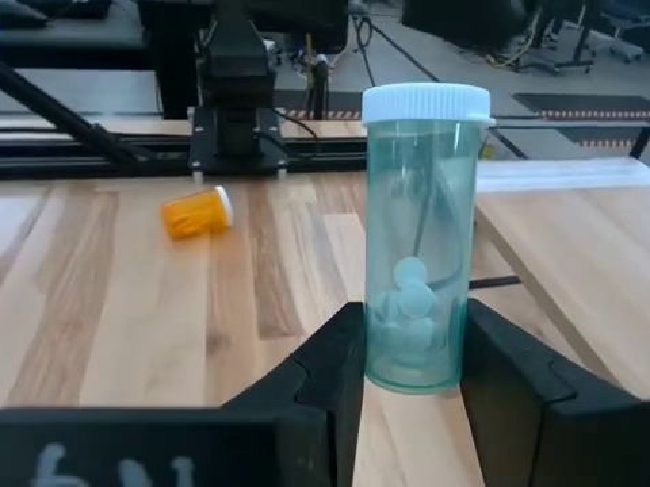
Q: What distance separates the teal bottle seen at (423, 244) from the camera? Answer in mm.
A: 92
Q: What's the distance to the spot at (174, 249) from the camera position? Answer in mm.
A: 472
Q: distance the teal bottle seen at (423, 244) and the spot at (249, 81)
Answer in mm.
A: 473
Q: Distance from the spot at (568, 196) to the spot at (134, 296)? Answer in mm.
A: 380
Q: How far do you reckon the spot at (174, 249) is from the spot at (96, 321)? Answer in mm.
A: 107
